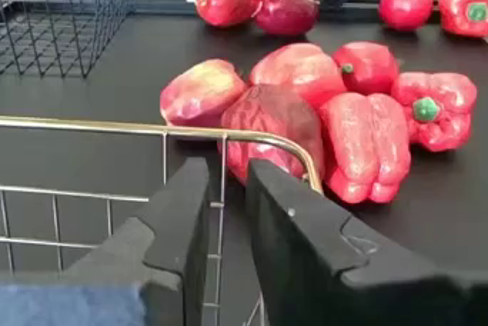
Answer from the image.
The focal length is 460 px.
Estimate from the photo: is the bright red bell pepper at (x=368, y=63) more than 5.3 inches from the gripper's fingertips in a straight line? Yes
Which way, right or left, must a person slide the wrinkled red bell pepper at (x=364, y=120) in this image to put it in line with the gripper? Left
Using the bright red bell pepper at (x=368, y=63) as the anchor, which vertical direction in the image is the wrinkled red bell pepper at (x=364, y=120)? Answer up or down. Down
